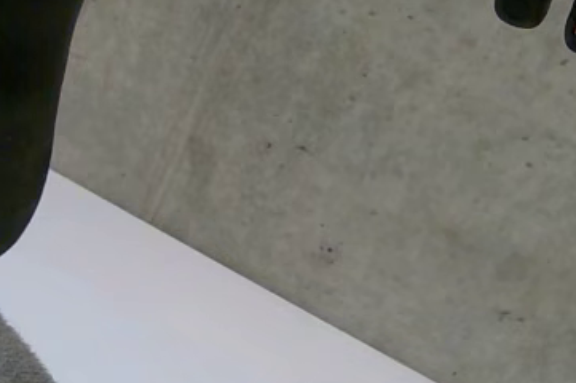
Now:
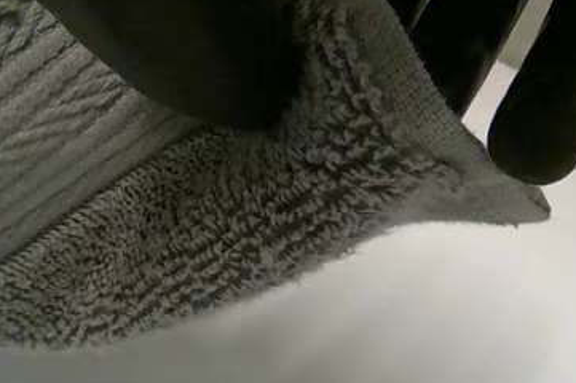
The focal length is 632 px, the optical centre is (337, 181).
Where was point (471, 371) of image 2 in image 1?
out of view
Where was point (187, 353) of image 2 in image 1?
out of view
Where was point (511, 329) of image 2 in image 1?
out of view
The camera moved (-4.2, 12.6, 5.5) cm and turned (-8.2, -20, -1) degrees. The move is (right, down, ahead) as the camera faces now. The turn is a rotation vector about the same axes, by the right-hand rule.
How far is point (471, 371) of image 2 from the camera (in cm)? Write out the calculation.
Same point in image 1: out of view, so can't triangulate
Estimated depth ≈ 33.0 cm
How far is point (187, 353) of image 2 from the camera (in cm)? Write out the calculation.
Same point in image 1: out of view, so can't triangulate
Estimated depth ≈ 29.5 cm
